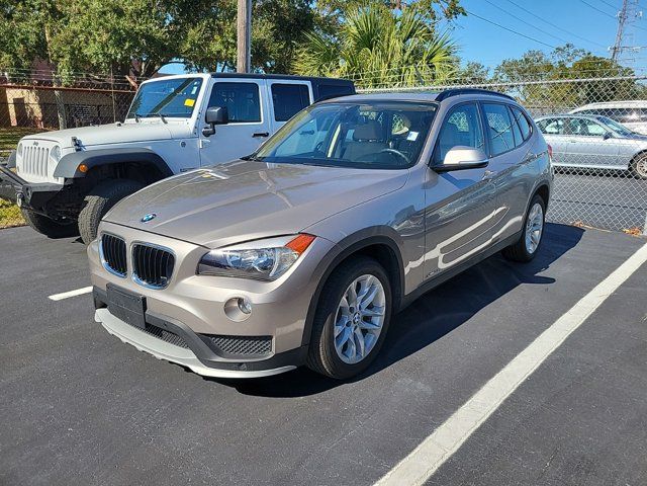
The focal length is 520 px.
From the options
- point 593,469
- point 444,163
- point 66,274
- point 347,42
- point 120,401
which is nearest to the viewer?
point 593,469

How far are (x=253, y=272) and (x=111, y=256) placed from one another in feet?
3.44

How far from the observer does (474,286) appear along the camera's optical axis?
490 cm

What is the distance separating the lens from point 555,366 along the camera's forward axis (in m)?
3.41

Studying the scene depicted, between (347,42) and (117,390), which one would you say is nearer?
(117,390)

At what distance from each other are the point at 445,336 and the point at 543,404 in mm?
955

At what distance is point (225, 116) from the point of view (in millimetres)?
6062

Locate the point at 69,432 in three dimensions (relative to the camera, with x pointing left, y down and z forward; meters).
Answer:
(1.33, 0.99, 2.69)

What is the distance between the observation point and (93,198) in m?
5.25

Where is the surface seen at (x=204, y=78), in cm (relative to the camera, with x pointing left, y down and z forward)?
(145, -201, 630)

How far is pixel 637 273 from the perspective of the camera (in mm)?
5348

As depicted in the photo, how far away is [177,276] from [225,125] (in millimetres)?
4114

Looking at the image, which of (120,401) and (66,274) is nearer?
(120,401)

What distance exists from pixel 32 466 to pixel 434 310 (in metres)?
2.98

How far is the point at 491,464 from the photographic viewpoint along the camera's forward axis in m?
2.47

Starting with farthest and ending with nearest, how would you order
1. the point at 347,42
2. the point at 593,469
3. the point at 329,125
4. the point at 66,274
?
the point at 347,42 > the point at 66,274 > the point at 329,125 > the point at 593,469

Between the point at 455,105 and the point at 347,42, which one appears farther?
the point at 347,42

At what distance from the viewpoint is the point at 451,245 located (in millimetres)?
3840

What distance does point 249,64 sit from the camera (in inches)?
400

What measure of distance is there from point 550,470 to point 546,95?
1218cm

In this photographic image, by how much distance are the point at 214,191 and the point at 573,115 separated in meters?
11.9

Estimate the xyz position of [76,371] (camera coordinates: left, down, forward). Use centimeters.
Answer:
(159, 82, 331)

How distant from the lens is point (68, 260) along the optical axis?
5.62 meters
